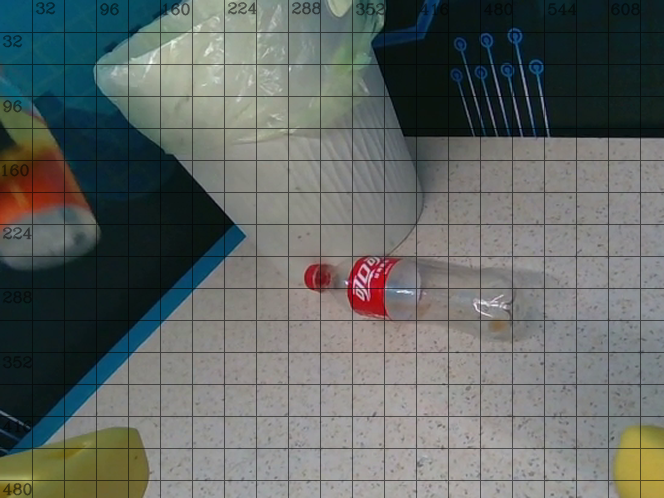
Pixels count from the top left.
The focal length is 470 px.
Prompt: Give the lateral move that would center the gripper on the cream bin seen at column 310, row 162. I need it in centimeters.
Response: 6.0 cm left

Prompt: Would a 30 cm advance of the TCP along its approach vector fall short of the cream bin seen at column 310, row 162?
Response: yes

